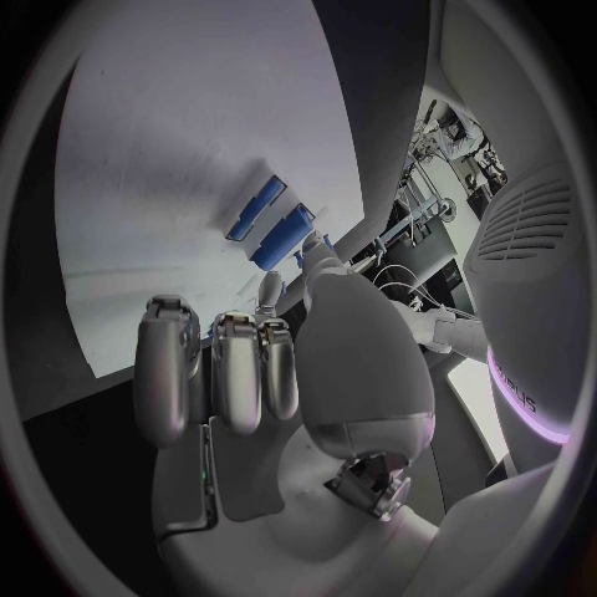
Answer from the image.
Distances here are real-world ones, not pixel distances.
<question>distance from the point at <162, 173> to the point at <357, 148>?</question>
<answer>My estimate is 16.7 cm.</answer>
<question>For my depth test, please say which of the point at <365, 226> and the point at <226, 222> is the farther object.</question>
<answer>It's the point at <365, 226>.</answer>
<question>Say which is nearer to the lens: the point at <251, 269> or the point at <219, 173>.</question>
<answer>That's the point at <219, 173>.</answer>
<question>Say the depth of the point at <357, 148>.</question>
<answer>Depth: 13.6 cm.</answer>
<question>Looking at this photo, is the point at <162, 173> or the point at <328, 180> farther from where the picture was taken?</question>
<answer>The point at <328, 180> is more distant.</answer>
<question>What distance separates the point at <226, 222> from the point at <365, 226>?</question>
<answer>Roughly 37.1 cm in a straight line.</answer>
